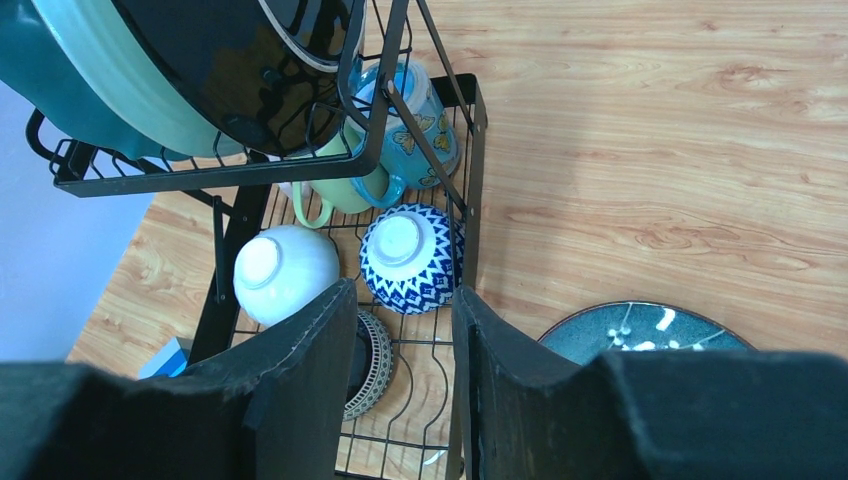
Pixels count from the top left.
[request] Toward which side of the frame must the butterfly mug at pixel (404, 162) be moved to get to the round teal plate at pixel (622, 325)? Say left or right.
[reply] right
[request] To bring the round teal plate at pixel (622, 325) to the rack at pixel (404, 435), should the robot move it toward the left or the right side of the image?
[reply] left
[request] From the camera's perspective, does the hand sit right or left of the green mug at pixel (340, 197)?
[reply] right
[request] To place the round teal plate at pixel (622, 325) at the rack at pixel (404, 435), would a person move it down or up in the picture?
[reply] down
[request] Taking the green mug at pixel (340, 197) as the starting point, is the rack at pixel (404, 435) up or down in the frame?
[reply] down
